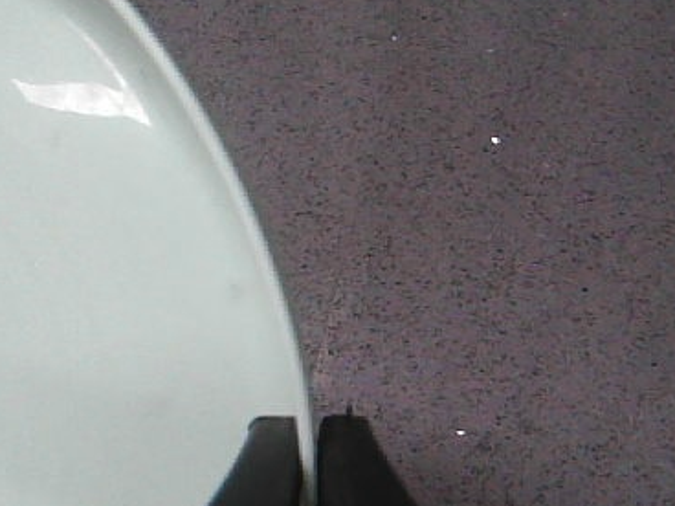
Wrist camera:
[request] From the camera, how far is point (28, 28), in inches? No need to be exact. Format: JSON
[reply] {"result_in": 6}
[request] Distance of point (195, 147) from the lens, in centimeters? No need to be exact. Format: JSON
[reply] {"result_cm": 14}
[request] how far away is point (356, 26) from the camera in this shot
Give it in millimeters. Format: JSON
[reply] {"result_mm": 566}
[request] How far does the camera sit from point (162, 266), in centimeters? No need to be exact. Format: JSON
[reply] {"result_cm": 14}
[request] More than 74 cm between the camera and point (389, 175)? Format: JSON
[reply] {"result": false}
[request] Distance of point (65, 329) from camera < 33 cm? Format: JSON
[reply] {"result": true}
